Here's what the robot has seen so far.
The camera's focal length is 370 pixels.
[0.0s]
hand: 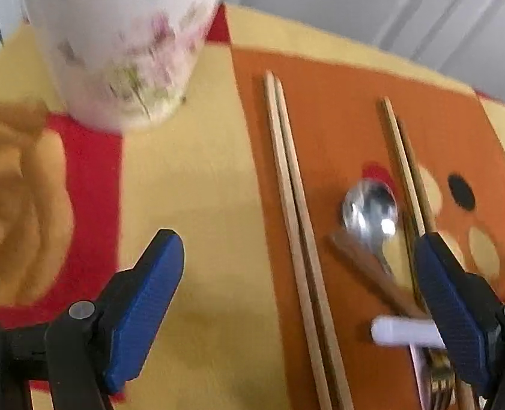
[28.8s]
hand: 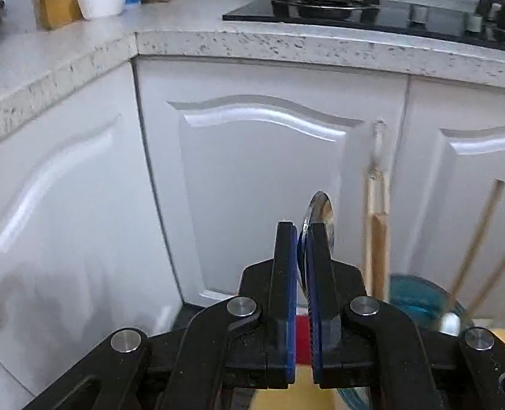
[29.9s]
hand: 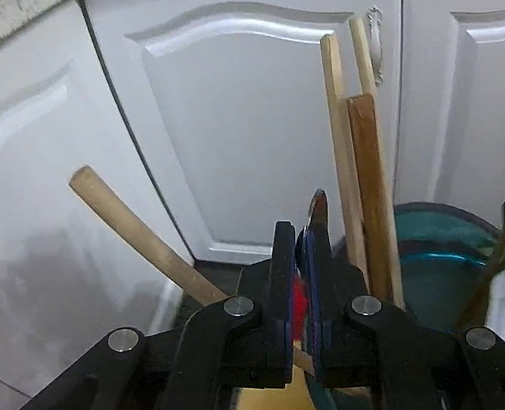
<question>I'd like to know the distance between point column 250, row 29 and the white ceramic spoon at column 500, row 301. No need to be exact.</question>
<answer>approx. 426 millimeters</answer>
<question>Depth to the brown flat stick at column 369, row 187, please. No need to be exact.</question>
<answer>approx. 144 millimeters</answer>
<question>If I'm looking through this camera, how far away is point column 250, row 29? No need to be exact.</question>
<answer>approx. 435 millimeters</answer>
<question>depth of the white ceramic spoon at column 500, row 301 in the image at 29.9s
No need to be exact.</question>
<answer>approx. 116 millimeters</answer>
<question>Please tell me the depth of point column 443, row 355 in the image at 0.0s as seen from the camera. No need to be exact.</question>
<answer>approx. 193 millimeters</answer>
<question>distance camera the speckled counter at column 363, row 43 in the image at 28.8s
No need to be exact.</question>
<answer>approx. 442 millimeters</answer>
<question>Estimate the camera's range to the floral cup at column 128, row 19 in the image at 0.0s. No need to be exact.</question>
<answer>approx. 133 millimeters</answer>
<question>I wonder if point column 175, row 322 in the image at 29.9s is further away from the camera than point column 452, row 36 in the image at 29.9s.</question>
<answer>yes</answer>
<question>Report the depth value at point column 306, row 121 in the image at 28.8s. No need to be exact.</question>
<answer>approx. 563 millimeters</answer>
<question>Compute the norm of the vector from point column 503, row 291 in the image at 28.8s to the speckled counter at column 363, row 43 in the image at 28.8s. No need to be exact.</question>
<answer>approx. 648 millimeters</answer>
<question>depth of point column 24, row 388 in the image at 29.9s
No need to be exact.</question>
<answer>approx. 381 millimeters</answer>
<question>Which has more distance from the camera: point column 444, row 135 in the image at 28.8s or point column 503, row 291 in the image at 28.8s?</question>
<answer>point column 503, row 291 in the image at 28.8s</answer>
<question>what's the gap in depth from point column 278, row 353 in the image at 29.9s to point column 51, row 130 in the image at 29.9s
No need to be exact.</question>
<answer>approx. 370 millimeters</answer>
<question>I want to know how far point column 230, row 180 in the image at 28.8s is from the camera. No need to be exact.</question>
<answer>approx. 674 millimeters</answer>
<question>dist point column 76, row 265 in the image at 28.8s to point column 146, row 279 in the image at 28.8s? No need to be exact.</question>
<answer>approx. 255 millimeters</answer>
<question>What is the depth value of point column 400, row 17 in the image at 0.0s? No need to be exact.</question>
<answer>approx. 574 millimeters</answer>
